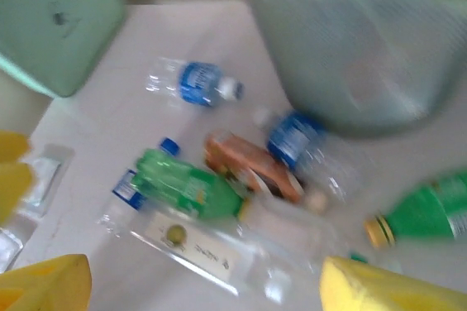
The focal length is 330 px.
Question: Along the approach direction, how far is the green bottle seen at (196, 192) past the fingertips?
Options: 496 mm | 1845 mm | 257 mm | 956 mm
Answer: 257 mm

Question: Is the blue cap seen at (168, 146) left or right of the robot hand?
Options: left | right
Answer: left

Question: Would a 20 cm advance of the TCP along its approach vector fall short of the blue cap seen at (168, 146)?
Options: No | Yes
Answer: Yes

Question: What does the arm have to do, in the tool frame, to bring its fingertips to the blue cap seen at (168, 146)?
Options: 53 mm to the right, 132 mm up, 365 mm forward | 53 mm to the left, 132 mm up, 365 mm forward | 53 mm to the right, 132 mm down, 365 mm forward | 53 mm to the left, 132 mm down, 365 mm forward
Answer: 53 mm to the left, 132 mm down, 365 mm forward

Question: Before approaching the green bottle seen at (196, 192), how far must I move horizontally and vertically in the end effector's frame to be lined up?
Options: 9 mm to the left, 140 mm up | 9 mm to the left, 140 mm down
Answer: 9 mm to the left, 140 mm down

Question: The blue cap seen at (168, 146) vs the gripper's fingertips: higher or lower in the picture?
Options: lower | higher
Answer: higher

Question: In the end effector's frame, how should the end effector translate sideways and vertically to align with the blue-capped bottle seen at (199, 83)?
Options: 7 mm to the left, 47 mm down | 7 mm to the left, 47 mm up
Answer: 7 mm to the left, 47 mm down

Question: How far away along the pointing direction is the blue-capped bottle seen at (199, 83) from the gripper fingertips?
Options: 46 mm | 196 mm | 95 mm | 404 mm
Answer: 404 mm

